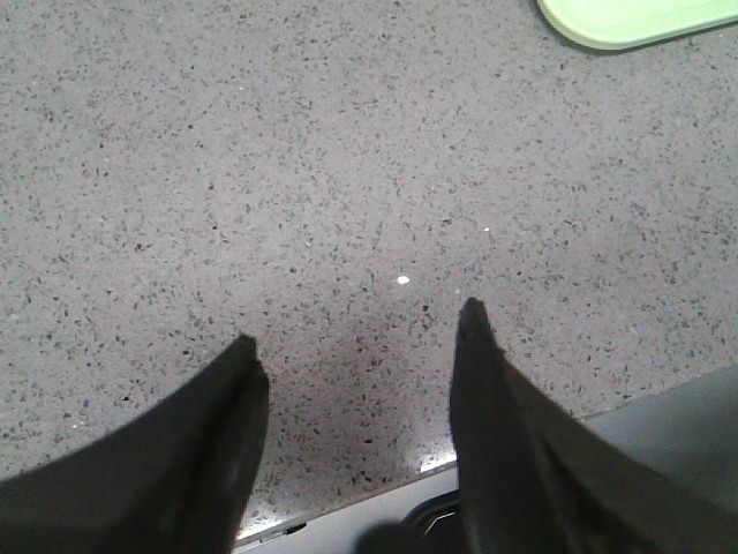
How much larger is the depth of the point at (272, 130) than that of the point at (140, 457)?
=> 19.5 cm
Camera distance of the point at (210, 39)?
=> 28.3 cm
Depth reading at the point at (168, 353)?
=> 23.5 cm
